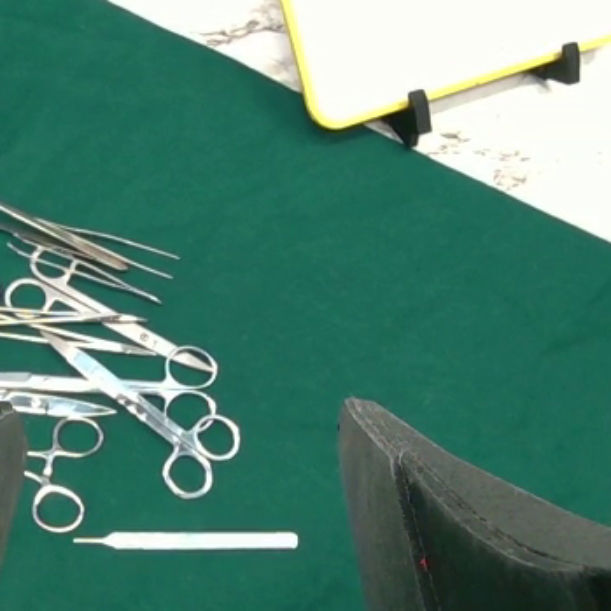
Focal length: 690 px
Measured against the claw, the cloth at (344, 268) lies right.
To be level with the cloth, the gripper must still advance 24.4 cm.
